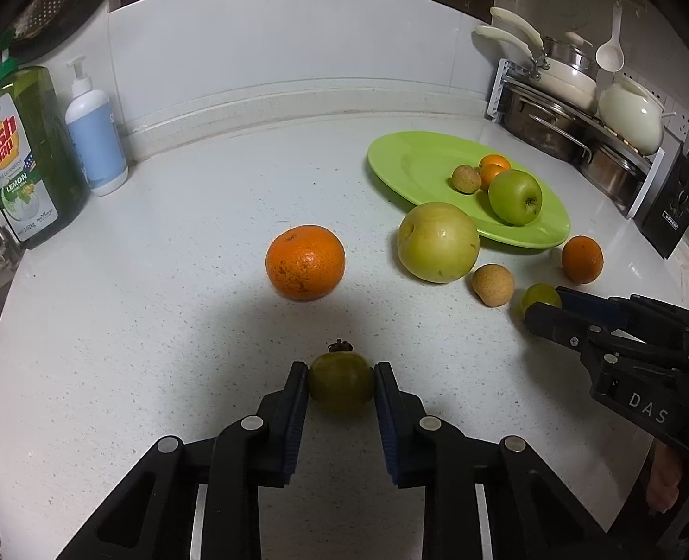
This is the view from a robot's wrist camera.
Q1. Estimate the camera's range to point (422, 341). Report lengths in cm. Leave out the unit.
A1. 15

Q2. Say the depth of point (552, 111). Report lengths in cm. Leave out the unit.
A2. 38

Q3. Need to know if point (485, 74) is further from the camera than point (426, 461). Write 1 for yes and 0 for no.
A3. 1

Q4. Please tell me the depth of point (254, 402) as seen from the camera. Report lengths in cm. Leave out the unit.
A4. 12

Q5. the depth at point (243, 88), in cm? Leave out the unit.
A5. 32

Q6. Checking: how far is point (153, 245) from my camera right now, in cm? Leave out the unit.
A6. 19

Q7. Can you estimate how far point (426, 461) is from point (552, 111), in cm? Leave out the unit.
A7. 64

